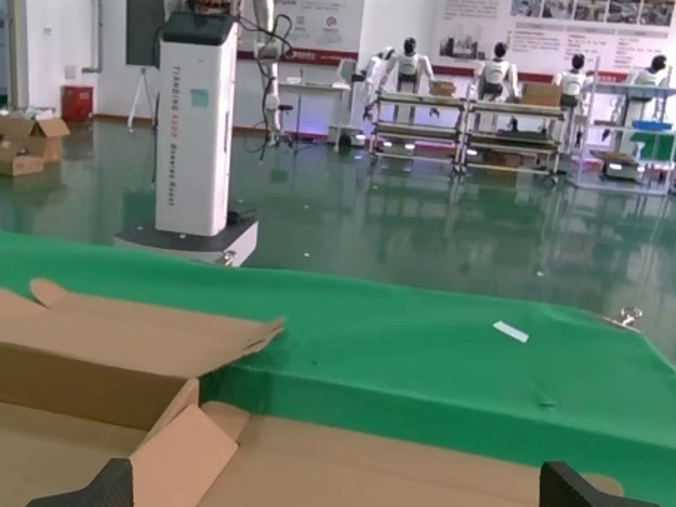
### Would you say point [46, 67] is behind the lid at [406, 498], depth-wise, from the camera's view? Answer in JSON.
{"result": true}

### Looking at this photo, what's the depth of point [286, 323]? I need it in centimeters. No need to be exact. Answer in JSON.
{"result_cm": 65}

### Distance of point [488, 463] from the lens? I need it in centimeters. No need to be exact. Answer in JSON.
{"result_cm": 47}

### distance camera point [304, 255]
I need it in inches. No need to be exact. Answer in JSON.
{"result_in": 131}

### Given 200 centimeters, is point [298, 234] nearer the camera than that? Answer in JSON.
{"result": false}

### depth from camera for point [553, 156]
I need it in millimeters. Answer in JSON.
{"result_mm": 5961}

